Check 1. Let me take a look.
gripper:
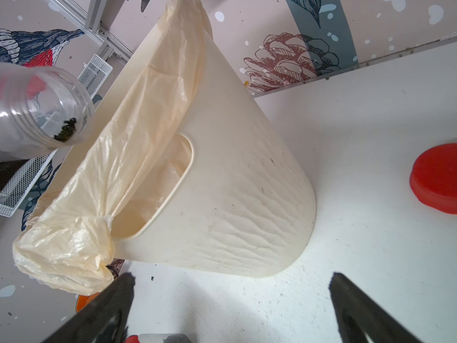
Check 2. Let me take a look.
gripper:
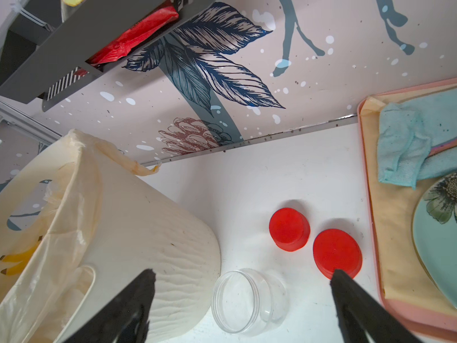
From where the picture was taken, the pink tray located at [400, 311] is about 23.7 centimetres away.
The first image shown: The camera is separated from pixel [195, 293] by 41.4 centimetres.
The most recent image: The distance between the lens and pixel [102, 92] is 53.0 centimetres.
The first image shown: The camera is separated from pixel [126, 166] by 11.8 centimetres.
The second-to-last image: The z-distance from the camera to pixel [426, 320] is 19.9 centimetres.
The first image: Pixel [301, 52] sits 45.0 centimetres from the camera.
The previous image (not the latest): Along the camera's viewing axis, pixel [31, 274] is 15.5 centimetres out.
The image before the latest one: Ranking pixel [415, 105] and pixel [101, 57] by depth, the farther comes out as pixel [101, 57].
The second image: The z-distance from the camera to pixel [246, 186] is 46.0 centimetres.
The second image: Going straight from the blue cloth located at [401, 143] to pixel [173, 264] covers 41.4 centimetres.
